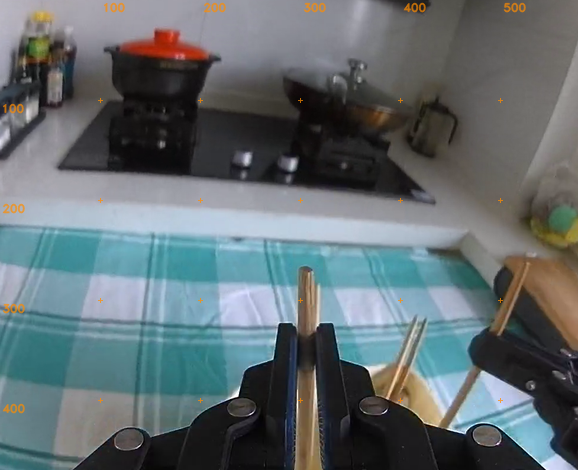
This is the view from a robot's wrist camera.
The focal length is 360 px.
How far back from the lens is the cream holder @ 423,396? I'd say 25.5 centimetres.
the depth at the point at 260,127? It's roughly 89.3 centimetres from the lens.
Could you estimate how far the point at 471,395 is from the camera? The camera is 40.8 centimetres from the point at 471,395.
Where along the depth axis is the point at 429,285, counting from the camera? Depth: 59.7 centimetres.
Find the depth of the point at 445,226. The depth is 68.1 centimetres.
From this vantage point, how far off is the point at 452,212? It's about 75.4 centimetres away.
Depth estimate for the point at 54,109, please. 73.7 centimetres or so.
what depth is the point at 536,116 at 73.1 centimetres or so.
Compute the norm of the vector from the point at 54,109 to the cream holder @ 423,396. Estimated: 95.1 centimetres.
